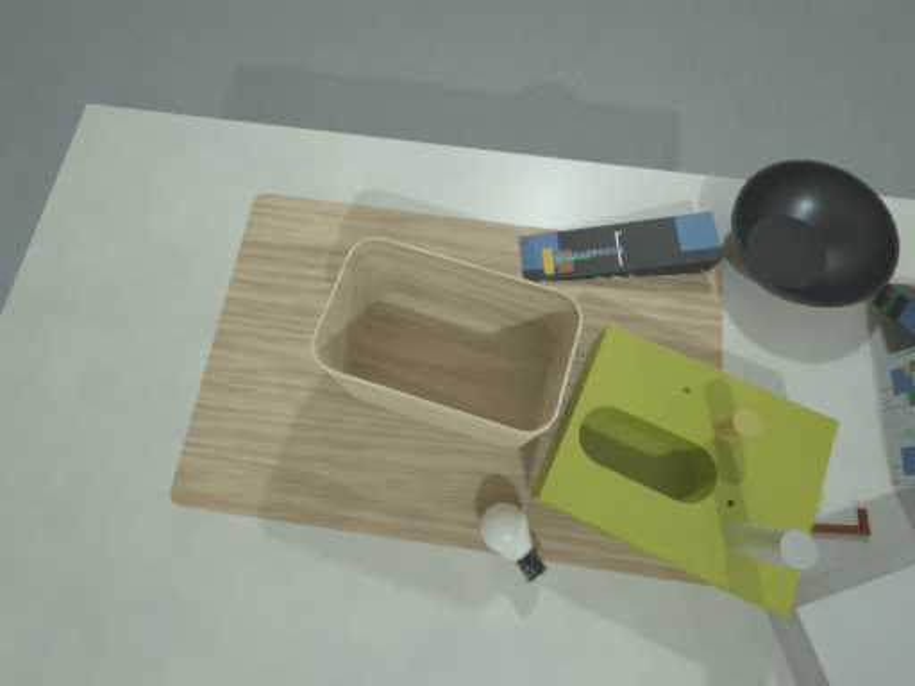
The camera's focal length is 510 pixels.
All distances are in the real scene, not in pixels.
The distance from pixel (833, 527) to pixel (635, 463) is 14.3 cm.
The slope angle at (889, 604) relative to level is 0°.
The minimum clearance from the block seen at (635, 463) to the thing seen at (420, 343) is 1.4 cm.
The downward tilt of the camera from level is 74°.
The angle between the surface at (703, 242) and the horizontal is 10°.
